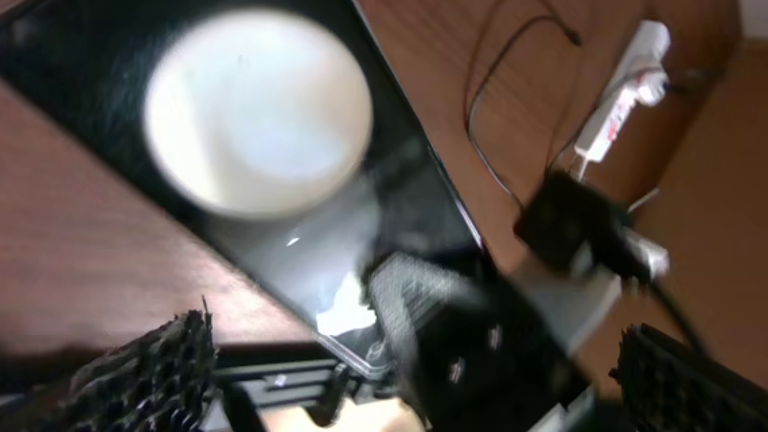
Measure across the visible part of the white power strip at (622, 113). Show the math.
Real size ≈ 20.8 cm
Edges: (596, 162), (668, 29)
Apparent size = √((668 - 596)² + (162 - 29)²) = 151 px
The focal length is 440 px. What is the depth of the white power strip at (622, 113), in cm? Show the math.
Distance from the camera = focal length · real size / apparent size = 440 · 20.8 / 151 = 60.6 cm
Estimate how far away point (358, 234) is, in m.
0.141
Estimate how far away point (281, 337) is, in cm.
41.9
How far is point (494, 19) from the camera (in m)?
0.422
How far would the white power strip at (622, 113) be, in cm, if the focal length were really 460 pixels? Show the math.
Distance from the camera = focal length · real size / apparent size = 460 · 20.8 / 151 = 63.4 cm
